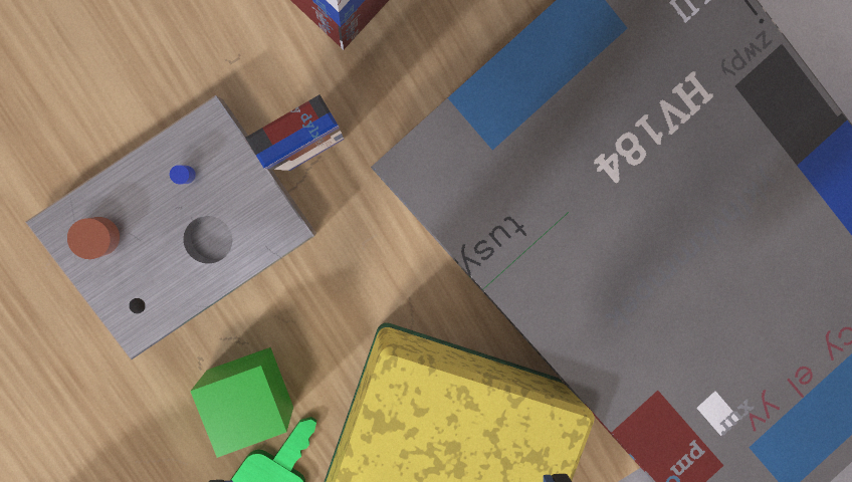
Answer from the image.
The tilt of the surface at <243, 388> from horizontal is 0°.
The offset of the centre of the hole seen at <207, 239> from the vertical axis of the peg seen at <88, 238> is 3 cm.
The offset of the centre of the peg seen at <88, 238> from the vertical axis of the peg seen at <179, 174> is 3 cm.
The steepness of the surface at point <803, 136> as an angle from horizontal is 0°.
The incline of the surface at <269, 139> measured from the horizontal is 0°.
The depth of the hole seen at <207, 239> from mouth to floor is 1 cm.
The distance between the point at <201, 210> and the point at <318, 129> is 7 cm.
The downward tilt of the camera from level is 82°.
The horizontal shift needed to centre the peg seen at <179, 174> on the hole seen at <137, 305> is 4 cm.
